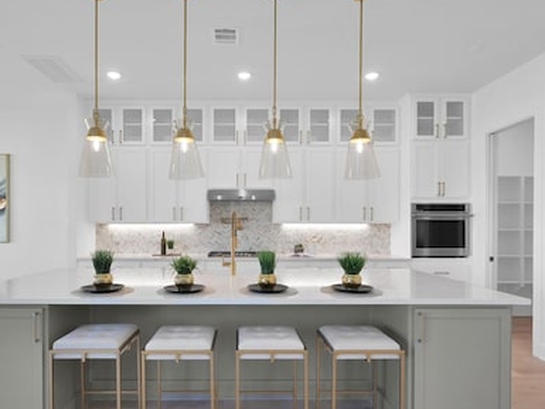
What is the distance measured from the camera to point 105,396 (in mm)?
2950

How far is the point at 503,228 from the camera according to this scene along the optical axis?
20.2 feet

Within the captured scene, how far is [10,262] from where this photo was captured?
18.3 feet

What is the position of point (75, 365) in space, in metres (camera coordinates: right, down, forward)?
(-1.29, 1.06, 2.76)

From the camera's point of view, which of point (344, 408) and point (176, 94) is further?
point (176, 94)

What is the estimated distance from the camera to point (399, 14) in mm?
3468

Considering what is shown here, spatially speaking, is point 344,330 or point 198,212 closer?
point 344,330

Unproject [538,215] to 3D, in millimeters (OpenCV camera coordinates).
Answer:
(2494, 119, 4429)

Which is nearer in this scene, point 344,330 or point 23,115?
point 344,330

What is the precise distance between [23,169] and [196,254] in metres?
2.58

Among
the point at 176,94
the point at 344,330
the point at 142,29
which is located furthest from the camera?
the point at 176,94

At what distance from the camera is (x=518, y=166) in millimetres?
6187

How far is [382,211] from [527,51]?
219cm

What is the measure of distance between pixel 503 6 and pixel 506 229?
3.53 metres

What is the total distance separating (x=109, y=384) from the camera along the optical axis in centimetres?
290

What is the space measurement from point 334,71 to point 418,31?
1.00 m

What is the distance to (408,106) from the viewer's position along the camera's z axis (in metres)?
5.55

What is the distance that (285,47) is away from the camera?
3968mm

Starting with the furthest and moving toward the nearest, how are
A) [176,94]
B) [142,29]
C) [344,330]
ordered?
[176,94] → [142,29] → [344,330]

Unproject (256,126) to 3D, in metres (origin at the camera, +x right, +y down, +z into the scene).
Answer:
(-0.21, -0.95, 5.55)

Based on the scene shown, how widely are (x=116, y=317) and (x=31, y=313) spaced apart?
68cm

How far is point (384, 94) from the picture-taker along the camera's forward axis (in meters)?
5.46

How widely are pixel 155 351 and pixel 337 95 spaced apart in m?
4.05
